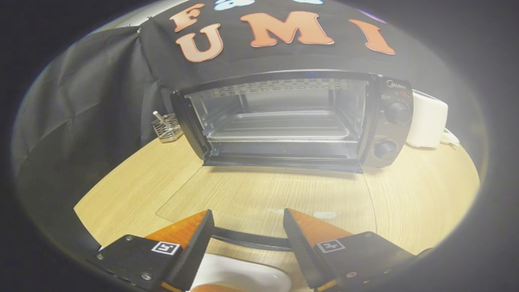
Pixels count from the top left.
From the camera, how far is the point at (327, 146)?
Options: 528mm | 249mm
249mm
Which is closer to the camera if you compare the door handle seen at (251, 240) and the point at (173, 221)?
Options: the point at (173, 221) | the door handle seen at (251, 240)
the door handle seen at (251, 240)
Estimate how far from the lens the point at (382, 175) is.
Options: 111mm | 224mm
224mm
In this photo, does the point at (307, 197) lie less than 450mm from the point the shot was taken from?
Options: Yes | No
Yes
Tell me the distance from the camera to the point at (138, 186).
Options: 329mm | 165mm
329mm
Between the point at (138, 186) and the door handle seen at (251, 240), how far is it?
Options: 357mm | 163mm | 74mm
357mm
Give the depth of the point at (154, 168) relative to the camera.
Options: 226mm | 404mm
404mm
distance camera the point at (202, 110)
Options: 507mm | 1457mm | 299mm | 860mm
299mm
